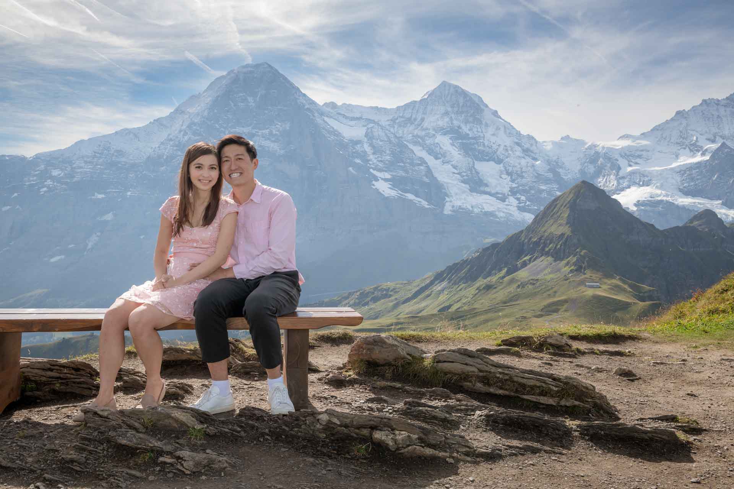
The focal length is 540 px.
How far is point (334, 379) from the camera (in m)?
8.578
